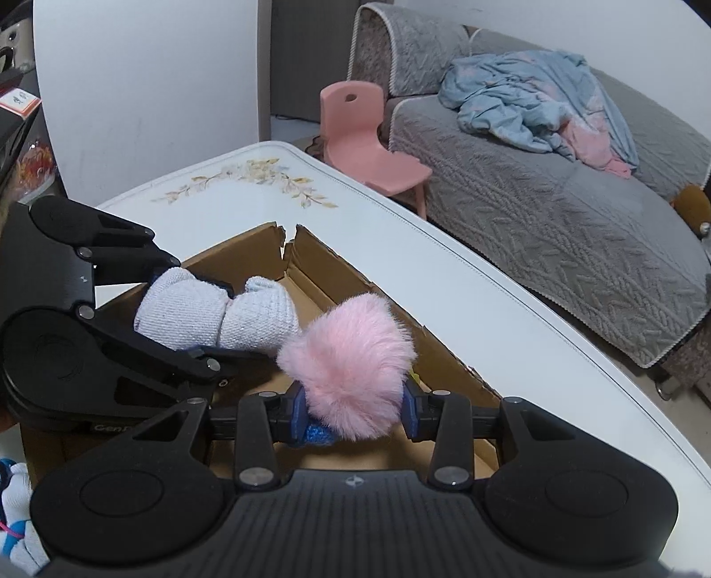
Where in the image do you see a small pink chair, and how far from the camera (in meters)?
[364, 142], 0.980 meters

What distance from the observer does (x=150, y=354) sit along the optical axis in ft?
0.375

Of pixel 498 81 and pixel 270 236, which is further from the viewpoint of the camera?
pixel 498 81

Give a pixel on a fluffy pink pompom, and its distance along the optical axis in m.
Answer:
(351, 360), 0.126 m

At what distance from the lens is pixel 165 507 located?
42mm

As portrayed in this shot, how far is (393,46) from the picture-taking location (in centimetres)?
82.9

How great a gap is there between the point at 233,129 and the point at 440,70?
865 millimetres

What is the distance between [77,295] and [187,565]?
0.392ft

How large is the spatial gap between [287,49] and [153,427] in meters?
2.250

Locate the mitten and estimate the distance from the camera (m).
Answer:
(217, 316), 0.161 m

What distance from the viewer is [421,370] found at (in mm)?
176

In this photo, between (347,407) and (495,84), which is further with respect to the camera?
(495,84)

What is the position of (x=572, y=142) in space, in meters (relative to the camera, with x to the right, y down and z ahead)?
(0.692, -0.507, 0.782)

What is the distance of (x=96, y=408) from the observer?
78 mm

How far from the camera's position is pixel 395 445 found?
17.5cm

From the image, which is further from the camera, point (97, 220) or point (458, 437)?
point (97, 220)

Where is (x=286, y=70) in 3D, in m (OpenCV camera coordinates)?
(-0.428, -1.496, 1.712)

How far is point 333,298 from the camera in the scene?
0.765 ft

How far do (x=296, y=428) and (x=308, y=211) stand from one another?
27.1cm

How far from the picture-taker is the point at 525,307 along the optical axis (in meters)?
0.264
